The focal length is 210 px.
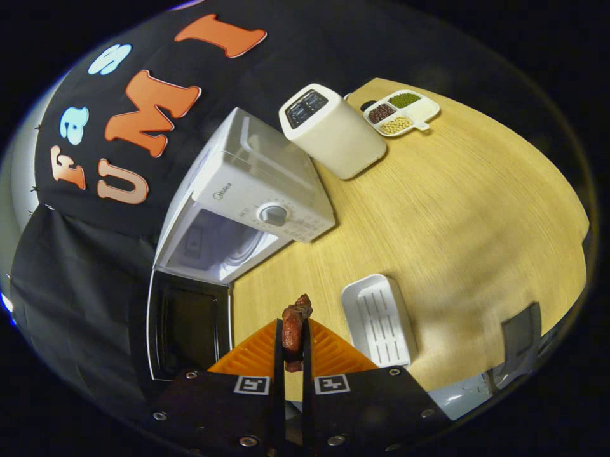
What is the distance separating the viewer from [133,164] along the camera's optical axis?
1.910 feet

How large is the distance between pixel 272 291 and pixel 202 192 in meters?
0.309

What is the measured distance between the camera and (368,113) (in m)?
0.393

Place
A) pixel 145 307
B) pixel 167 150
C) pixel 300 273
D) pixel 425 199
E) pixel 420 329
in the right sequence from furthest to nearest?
pixel 145 307
pixel 167 150
pixel 300 273
pixel 425 199
pixel 420 329

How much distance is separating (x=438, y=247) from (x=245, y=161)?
0.297 metres

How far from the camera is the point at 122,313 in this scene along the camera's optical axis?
64.8 cm

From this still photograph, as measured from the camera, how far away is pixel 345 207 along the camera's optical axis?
1.265 feet

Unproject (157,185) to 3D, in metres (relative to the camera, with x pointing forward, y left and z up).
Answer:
(0.716, 0.630, 0.222)

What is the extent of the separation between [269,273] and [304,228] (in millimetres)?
187

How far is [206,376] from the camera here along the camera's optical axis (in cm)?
5.5

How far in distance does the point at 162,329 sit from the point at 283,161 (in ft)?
1.653

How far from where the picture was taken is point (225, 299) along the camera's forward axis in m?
0.537

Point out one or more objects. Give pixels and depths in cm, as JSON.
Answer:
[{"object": "food", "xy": [295, 327], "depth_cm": 10.6}, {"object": "empty white tray", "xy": [379, 320], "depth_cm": 25.6}, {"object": "microwave", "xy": [252, 197], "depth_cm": 27.2}, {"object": "desk", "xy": [449, 203], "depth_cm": 25.3}]

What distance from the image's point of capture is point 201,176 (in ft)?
0.798

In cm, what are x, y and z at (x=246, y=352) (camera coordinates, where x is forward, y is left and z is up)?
(8.6, 2.9, -7.4)

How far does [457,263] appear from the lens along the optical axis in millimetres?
224

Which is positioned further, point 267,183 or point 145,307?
point 145,307

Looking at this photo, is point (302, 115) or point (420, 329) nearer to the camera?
point (420, 329)
